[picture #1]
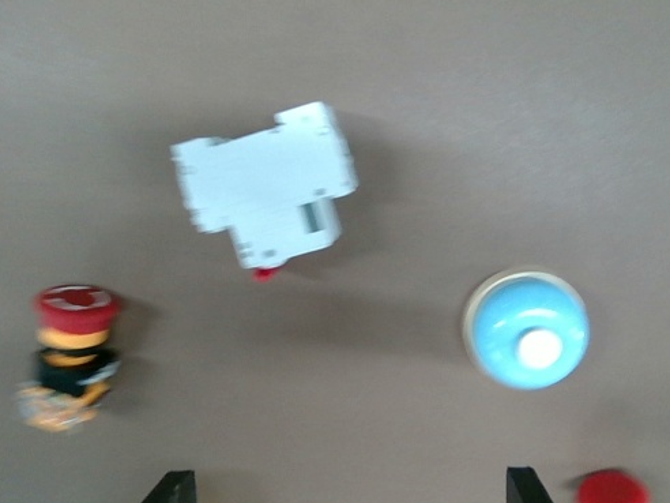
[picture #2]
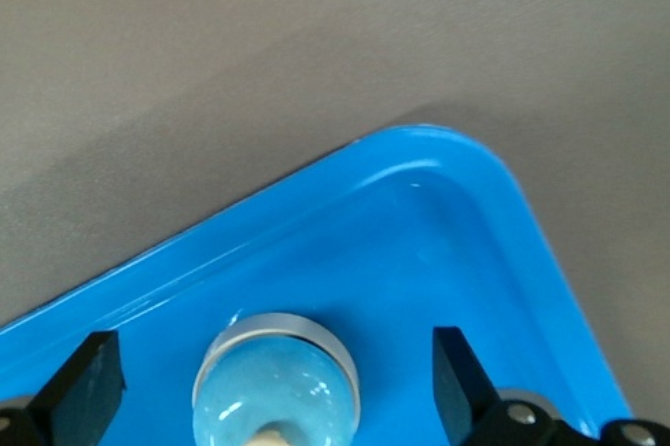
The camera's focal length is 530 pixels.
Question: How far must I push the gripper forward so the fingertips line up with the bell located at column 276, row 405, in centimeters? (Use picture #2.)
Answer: 1.3 cm

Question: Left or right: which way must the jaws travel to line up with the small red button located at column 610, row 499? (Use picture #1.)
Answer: right

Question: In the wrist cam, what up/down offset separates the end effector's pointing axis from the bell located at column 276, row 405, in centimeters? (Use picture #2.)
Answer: down 3.1 cm

